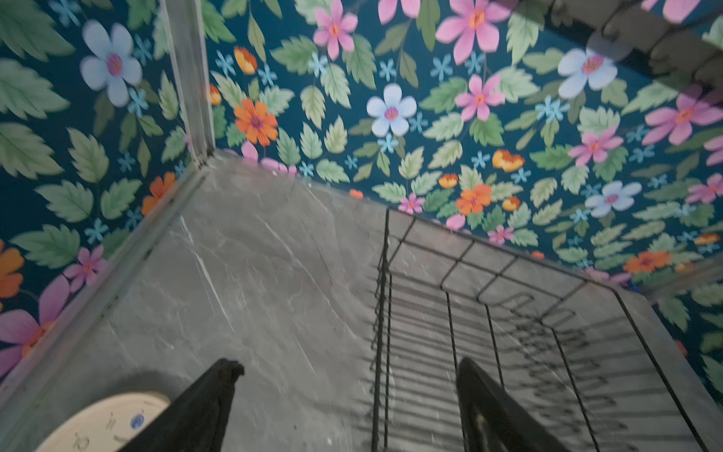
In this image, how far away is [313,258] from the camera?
44.3cm

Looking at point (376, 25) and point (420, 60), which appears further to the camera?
point (420, 60)

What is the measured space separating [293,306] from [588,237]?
705mm

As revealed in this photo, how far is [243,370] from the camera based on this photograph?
299 mm

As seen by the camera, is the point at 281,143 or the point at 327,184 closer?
the point at 281,143

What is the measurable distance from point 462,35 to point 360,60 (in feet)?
0.507

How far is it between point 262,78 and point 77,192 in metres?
0.310

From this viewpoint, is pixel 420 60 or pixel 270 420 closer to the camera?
pixel 270 420

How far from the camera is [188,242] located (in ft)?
1.302

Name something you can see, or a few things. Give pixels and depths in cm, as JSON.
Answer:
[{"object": "cream clock", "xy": [106, 423], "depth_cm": 23.6}]

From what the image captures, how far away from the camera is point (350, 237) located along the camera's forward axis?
1.626 ft

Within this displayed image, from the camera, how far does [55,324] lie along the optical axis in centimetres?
32.7

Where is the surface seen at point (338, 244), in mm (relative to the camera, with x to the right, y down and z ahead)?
(-17, 28, 477)

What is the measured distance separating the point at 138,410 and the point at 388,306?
33.4 cm

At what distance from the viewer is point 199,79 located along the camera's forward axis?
0.451m

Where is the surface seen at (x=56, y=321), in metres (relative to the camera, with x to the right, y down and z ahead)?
(-0.381, 0.113, 0.329)

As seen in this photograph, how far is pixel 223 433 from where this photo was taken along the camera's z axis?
8.1 cm

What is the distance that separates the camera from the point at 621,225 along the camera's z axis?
0.568 m
